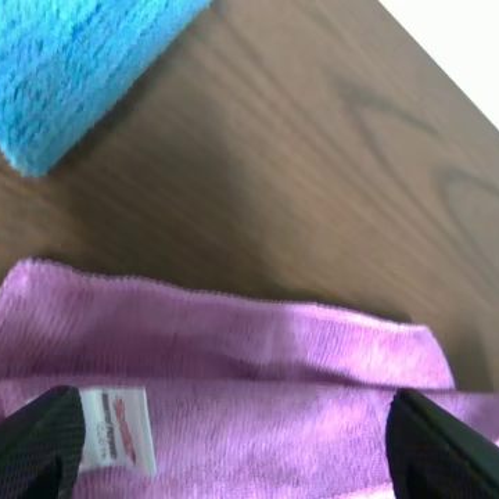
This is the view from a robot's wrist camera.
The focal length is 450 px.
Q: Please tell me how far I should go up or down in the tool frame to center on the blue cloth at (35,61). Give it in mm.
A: 65 millimeters up
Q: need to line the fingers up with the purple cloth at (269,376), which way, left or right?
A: right
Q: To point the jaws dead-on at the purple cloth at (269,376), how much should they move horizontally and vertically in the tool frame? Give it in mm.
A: 16 millimeters to the right; 50 millimeters down
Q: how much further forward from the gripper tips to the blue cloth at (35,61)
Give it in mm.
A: around 52 millimeters
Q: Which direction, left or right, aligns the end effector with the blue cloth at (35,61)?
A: left
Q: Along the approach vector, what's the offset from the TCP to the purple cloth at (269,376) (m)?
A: around 0.066 meters
